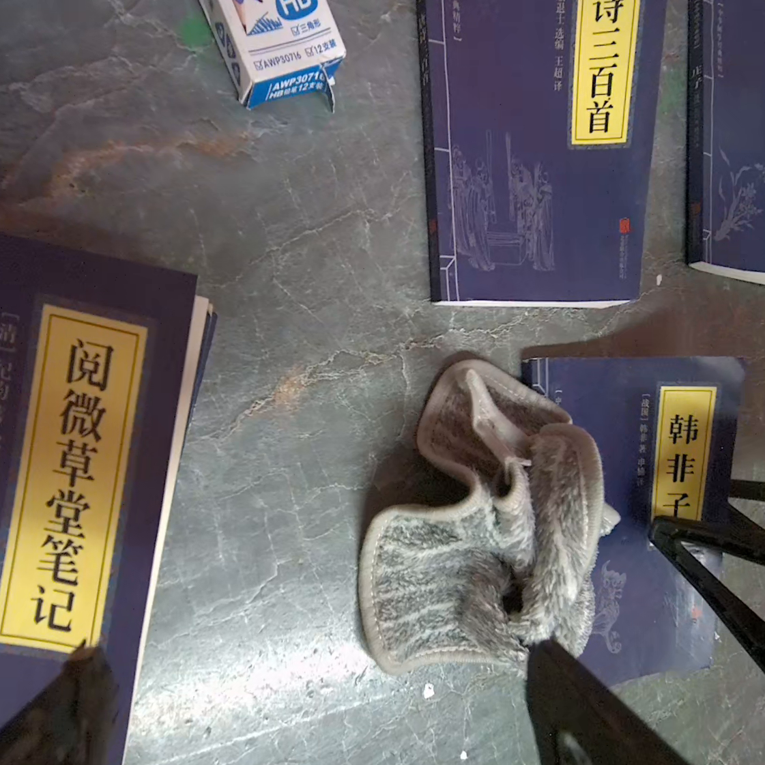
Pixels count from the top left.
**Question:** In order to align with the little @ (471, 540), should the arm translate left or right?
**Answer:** Easy: right.

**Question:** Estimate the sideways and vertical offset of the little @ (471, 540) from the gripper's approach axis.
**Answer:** Move 7.6 centimeters to the right and 7.3 centimeters down.

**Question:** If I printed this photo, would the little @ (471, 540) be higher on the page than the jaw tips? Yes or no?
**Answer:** Yes.

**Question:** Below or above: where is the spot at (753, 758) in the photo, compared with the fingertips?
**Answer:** The spot at (753, 758) appears below the fingertips in the photo.

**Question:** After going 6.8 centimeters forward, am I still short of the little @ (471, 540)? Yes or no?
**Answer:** yes

